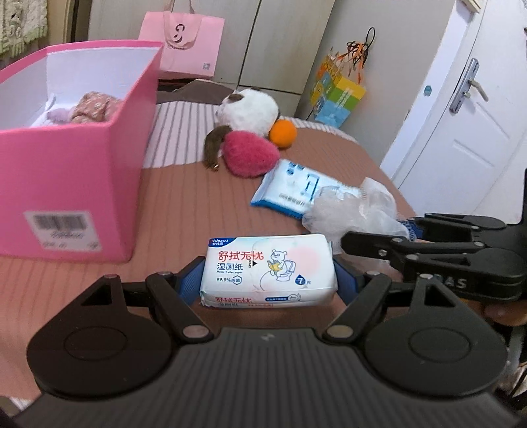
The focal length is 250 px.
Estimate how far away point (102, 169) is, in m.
0.097
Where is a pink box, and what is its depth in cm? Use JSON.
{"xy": [70, 180], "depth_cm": 9.3}
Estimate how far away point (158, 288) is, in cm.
8.4
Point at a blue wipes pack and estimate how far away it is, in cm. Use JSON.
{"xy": [288, 189], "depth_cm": 25.1}
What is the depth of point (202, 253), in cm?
18.3
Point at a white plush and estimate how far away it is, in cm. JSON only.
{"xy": [255, 113], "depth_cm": 28.8}
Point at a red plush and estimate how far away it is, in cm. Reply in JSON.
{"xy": [249, 155], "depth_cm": 25.4}
